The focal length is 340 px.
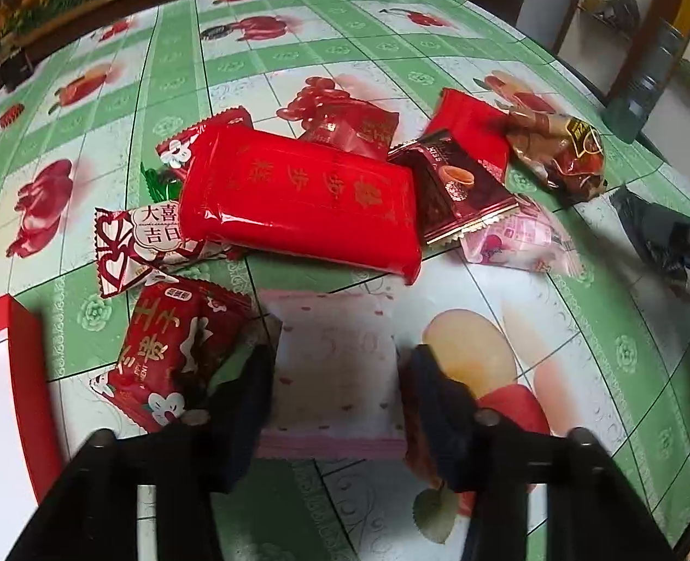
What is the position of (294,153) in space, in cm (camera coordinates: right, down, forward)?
(-2.1, -5.3, 13.3)

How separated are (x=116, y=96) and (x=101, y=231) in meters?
0.196

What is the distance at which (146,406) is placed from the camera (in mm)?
91

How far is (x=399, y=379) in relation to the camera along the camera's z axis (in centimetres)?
12.0

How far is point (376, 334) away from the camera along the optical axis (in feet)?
0.387

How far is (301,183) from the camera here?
127mm

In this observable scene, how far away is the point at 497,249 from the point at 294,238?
90 mm

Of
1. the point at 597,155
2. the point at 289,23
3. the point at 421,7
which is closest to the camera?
the point at 597,155

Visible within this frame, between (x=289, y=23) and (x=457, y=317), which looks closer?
(x=457, y=317)

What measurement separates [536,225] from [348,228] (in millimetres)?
87

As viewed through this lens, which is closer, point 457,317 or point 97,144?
point 457,317

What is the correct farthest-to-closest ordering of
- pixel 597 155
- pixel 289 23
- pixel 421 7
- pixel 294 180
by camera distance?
pixel 421 7 → pixel 289 23 → pixel 597 155 → pixel 294 180

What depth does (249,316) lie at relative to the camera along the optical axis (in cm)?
13.4

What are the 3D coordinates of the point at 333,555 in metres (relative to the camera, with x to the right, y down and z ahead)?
(-0.004, 0.100, 0.093)

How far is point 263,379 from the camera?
9.6cm

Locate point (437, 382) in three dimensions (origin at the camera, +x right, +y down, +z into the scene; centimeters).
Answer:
(2.8, 3.1, 9.6)

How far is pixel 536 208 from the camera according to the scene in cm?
14.4

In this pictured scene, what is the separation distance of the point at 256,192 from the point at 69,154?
0.194 meters

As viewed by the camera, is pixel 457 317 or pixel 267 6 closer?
pixel 457 317

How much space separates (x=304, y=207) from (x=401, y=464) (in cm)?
10.3

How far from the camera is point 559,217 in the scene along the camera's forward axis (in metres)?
0.177

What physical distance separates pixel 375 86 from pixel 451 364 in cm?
20.4

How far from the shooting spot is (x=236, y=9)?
1.046 ft
